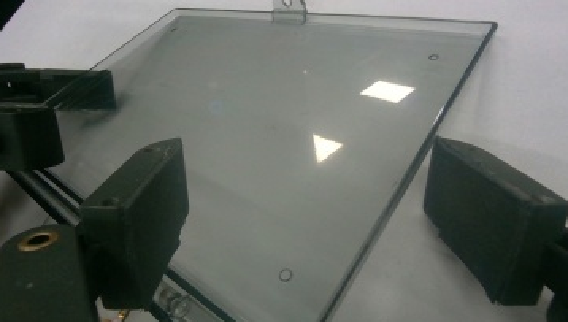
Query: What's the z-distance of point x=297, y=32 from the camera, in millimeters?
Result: 168 millimeters.
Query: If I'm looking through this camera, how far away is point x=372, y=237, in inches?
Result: 4.3 inches.
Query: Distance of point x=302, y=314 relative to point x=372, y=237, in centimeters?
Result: 3.3 centimeters.
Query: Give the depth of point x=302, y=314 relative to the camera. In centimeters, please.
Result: 10.8 centimeters.
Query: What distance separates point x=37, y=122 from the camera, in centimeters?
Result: 12.7 centimeters.
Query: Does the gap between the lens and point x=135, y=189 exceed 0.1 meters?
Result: No.
